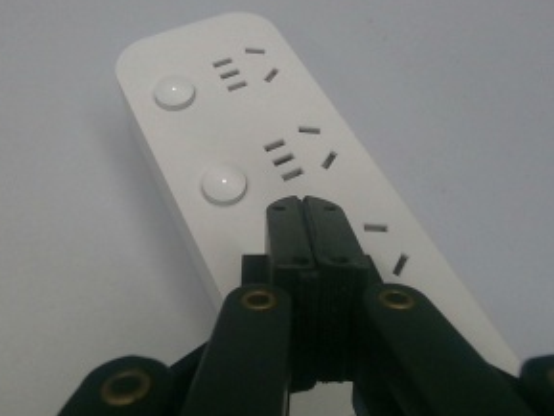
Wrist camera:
**Question:** Estimate the distance between the camera and the spot at pixel x=323, y=115.
(a) 24.8 cm
(b) 14.8 cm
**Answer:** b

**Question:** What's the as-the-crow-flies distance from the spot at pixel x=323, y=115 to the spot at pixel x=336, y=190?
(a) 1.8 cm
(b) 1.1 cm
(c) 5.0 cm
(d) 3.0 cm
**Answer:** d

**Question:** What's the depth of the spot at pixel x=112, y=334 in this frame?
(a) 23.5 cm
(b) 14.0 cm
**Answer:** b

**Question:** Estimate how far from the lens the spot at pixel x=376, y=219 is.
(a) 13.3 cm
(b) 19.5 cm
**Answer:** a

**Question:** camera to the spot at pixel x=336, y=190 distance pls
(a) 13.6 cm
(b) 29.4 cm
**Answer:** a

**Question:** distance camera the spot at pixel x=179, y=31
(a) 4.1 cm
(b) 8.1 cm
(c) 16.0 cm
(d) 31.3 cm
**Answer:** c

**Question:** dist the spot at pixel x=376, y=219 to the spot at pixel x=520, y=94?
(a) 19.5 cm
(b) 12.8 cm
(c) 44.9 cm
(d) 29.6 cm
**Answer:** b

